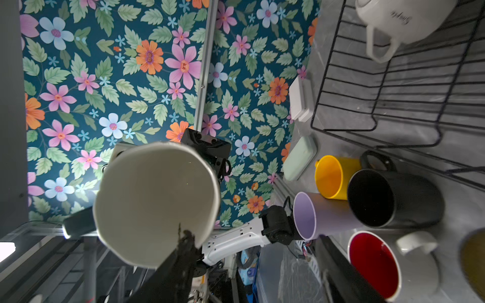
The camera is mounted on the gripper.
[request] Poking the white ceramic mug at pixel 388,261 so it moves toward the image's vertical centre line: left or right side?
[reply] right
[request] If the dish rack at pixel 408,105 were pushed directly away from the centre of the photo, which way would it move in the image, right or left?
[reply] right
[request] Where should a robot be, left or right of the white ceramic mug at pixel 388,261, to push it away from the side edge of the picture it's nearest?
[reply] right
